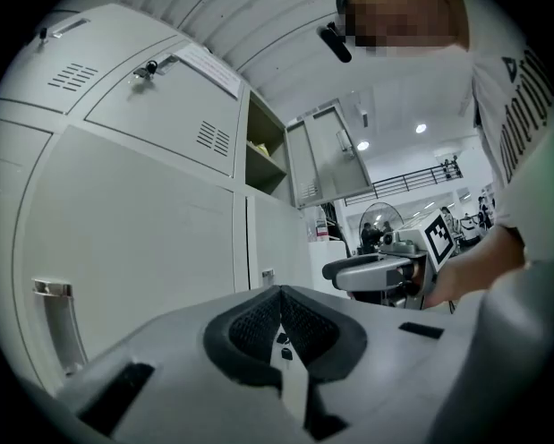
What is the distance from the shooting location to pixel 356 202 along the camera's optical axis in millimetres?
5541

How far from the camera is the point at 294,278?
33.9 cm

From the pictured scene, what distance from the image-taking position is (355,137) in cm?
415.6

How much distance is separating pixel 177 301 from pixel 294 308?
0.140 m

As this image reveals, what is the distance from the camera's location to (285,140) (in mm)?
566

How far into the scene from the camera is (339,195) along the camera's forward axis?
0.397 meters

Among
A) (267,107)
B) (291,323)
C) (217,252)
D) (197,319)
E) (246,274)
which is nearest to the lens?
(197,319)

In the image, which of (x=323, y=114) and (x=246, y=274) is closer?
(x=246, y=274)

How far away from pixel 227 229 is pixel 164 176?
122 mm

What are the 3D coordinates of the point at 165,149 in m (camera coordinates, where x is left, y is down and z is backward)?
(0.159, -0.102, -0.146)

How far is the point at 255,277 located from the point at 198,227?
133 mm

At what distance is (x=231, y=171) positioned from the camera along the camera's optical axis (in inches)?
9.68

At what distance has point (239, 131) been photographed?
0.942 ft

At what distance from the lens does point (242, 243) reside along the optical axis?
0.760 ft

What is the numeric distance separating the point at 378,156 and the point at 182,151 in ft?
23.739

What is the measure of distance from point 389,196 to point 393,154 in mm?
1931

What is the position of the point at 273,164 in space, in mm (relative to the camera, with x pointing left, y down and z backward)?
(14, -228, -507)

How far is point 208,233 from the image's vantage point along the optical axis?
0.606 ft

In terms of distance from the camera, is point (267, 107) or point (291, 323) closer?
point (291, 323)

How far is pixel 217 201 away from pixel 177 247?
94 millimetres

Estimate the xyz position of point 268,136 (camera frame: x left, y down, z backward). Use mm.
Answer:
(45, -427, -606)

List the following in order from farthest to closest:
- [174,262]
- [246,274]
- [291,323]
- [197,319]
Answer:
[246,274]
[174,262]
[291,323]
[197,319]

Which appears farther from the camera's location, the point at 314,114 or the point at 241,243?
the point at 314,114
